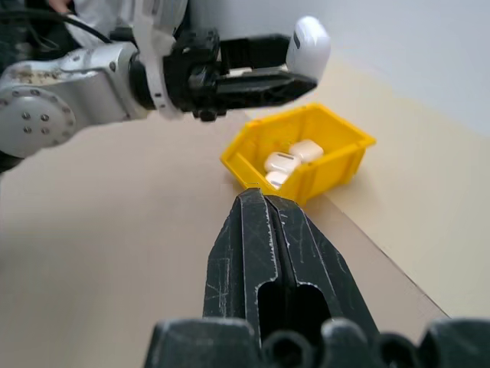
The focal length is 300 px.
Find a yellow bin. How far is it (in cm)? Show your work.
Location: (283, 124)
Edges: (248, 123), (341, 183)
Span in pixels = sqrt((341 - 248)^2 + (183 - 123)^2) = 111 px
Actual span: about 14.7 cm
Distance from the camera = focal length * actual span / span in pixels = 300 * 14.7 / 111 = 39.7 cm
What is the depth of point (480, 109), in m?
0.545
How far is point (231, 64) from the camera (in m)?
0.266
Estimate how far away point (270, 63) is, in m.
0.260
